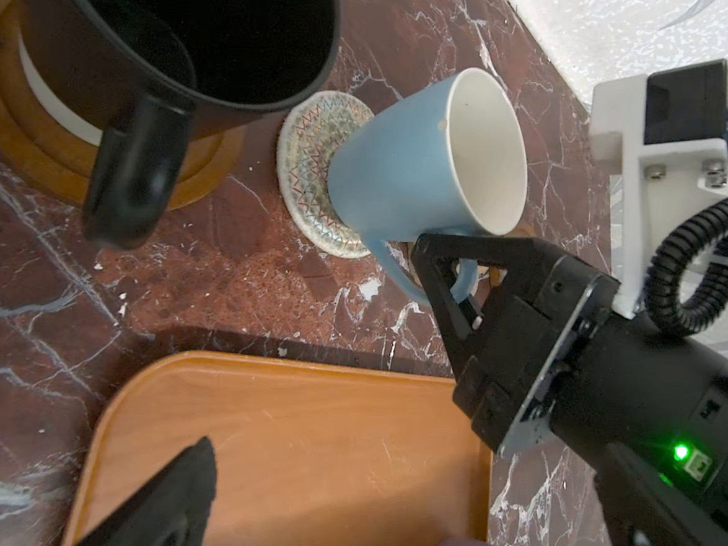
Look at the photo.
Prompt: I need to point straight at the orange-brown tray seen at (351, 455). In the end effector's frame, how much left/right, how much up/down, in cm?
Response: Shift 3.2 cm left and 15.5 cm down.

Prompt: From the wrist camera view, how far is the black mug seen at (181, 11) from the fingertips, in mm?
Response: 201 mm away.

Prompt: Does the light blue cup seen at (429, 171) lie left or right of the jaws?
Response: Right for the light blue cup seen at (429, 171).

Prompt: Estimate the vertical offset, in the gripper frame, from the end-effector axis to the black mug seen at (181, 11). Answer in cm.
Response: The up/down move of the end effector in its own frame that lines it up with the black mug seen at (181, 11) is 8.6 cm up.

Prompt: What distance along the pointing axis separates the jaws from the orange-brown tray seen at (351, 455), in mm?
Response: Close to 120 mm.

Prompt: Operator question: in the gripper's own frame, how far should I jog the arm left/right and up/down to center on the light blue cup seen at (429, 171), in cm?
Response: The gripper should go 1.4 cm right and 2.2 cm up.

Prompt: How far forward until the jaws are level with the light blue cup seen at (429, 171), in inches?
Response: That'd be 5.1 in.

